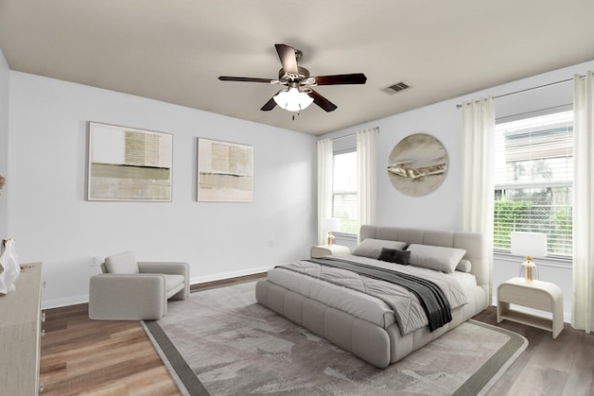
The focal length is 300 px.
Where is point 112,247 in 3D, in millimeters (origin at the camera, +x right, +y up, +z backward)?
(-2524, -672, -4060)

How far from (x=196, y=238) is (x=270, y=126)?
8.24ft

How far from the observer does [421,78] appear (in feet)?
11.8

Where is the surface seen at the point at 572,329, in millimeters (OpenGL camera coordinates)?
(2863, -1365, -3068)

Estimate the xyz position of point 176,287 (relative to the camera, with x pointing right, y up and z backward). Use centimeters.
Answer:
(-149, -111, -368)

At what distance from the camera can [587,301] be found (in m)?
2.99

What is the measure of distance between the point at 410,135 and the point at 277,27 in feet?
9.94

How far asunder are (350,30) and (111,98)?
334 centimetres

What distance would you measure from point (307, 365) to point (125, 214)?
327 cm

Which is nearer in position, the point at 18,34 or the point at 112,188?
the point at 18,34

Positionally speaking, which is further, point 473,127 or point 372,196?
point 372,196

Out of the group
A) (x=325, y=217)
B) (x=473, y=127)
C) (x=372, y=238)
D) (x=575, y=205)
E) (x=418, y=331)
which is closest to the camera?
(x=418, y=331)

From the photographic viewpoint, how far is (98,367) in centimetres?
235

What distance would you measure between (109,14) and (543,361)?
14.9 feet

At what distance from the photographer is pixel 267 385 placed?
2.12 meters

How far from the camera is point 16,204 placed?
136 inches

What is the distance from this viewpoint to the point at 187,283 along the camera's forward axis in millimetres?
3962

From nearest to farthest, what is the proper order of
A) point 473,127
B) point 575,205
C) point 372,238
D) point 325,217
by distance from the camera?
point 575,205 → point 473,127 → point 372,238 → point 325,217

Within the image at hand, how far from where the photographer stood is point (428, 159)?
4.55 meters

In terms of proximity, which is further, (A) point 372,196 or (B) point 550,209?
(A) point 372,196

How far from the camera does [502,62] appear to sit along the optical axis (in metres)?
3.17

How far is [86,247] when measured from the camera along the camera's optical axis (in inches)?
152

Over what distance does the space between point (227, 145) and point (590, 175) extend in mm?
4759
